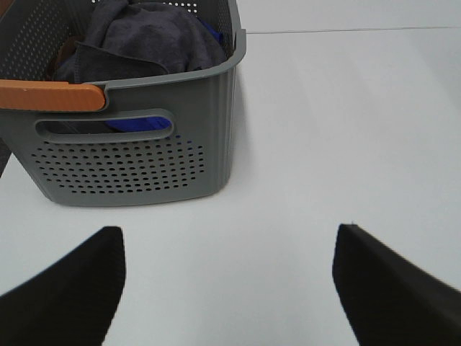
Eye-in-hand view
| hand move to the towel at (140, 40) (m; use signs: + is right and up and forward) | [-0.115, +0.049, +0.417] |
| fingertips → the basket at (205, 122) (m) | 0.220 |
